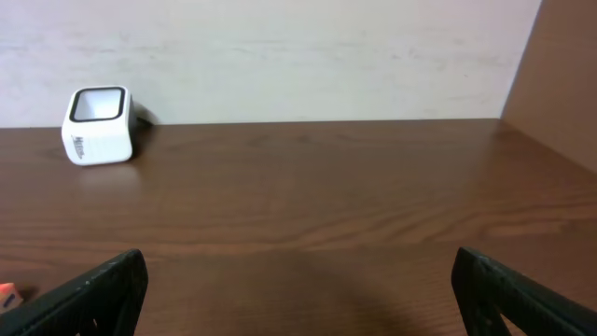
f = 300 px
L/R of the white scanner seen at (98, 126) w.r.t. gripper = Left.
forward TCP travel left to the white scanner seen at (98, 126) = 34 centimeters.
